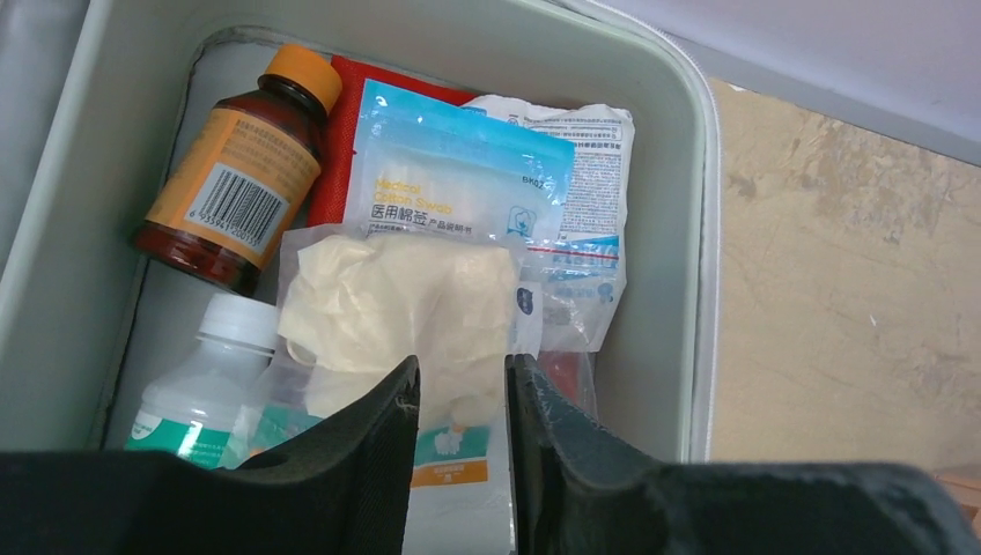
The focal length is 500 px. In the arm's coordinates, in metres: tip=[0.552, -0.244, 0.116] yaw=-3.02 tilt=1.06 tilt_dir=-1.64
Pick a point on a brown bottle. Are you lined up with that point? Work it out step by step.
Brown bottle: at (226, 205)
Spot straight below the gripper: (454, 368)
Error right in the picture ≈ -0.078 m
Error up in the picture ≈ 0.055 m
Picture right, in the arm's axes = (cos(yaw), sin(yaw)) = (cos(-3.02), sin(-3.02)) = (-0.993, -0.121)
Picture up, in the arm's axes = (-sin(yaw), cos(yaw)) = (0.121, -0.993)
Move = error right × picture right + error up × picture up = -0.078 × (-0.993, -0.121) + 0.055 × (0.121, -0.993) = (0.084, -0.045) m
New position = tip + move = (0.552, -0.244) + (0.084, -0.045) = (0.636, -0.289) m
Length of the move = √(0.084² + (-0.045)²) = 0.095 m
Lined up (within 0.02 m)? 0.095 ≥ 0.02, so no
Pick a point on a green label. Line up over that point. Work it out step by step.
Green label: at (196, 442)
Spot straight below the gripper: (454, 368)
Error right in the picture ≈ -0.079 m
Error up in the picture ≈ -0.025 m
Picture right, in the arm's axes = (cos(yaw), sin(yaw)) = (cos(-3.02), sin(-3.02)) = (-0.993, -0.121)
Picture up, in the arm's axes = (-sin(yaw), cos(yaw)) = (0.121, -0.993)
Move = error right × picture right + error up × picture up = -0.079 × (-0.993, -0.121) + (-0.025) × (0.121, -0.993) = (0.075, 0.034) m
New position = tip + move = (0.552, -0.244) + (0.075, 0.034) = (0.627, -0.210) m
Length of the move = √(0.075² + 0.034²) = 0.082 m
Lined up already (within 0.02 m)? 0.082 ≥ 0.02, so no
